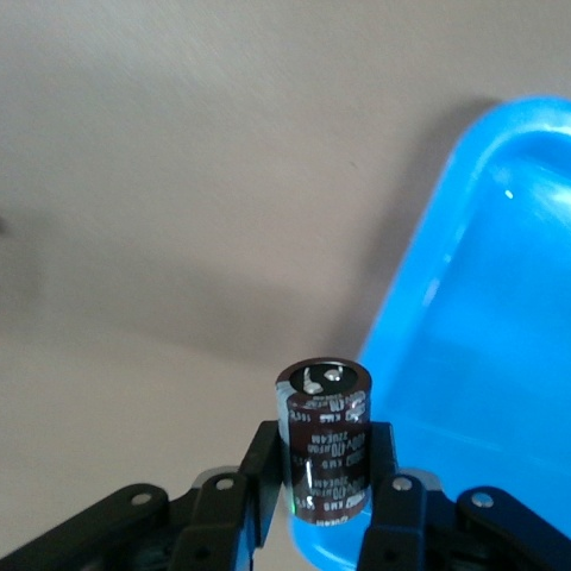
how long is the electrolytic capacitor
Around 53 mm long.
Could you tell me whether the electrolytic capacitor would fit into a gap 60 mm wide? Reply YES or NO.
YES
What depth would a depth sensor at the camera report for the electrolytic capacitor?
137 mm, roughly.
